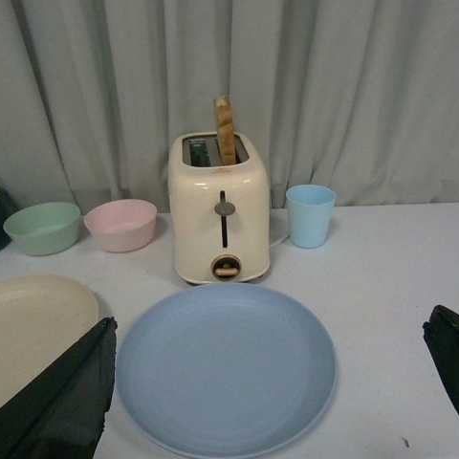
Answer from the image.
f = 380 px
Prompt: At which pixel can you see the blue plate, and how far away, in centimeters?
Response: (225,367), 40.5 centimeters

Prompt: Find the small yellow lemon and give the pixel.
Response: This photo doesn't show any small yellow lemon.

